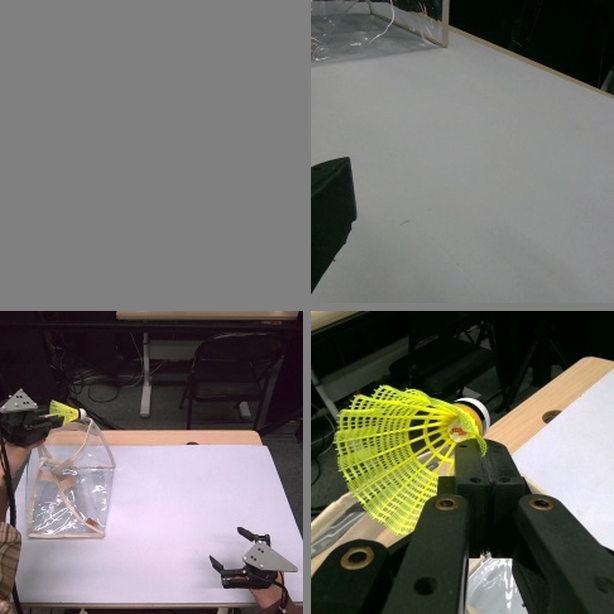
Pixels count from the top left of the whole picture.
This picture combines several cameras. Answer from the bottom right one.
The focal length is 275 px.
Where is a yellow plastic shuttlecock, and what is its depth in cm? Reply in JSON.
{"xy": [396, 459], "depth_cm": 16.0}
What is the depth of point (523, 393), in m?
1.63
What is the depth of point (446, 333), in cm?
141.6
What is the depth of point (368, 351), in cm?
150.5
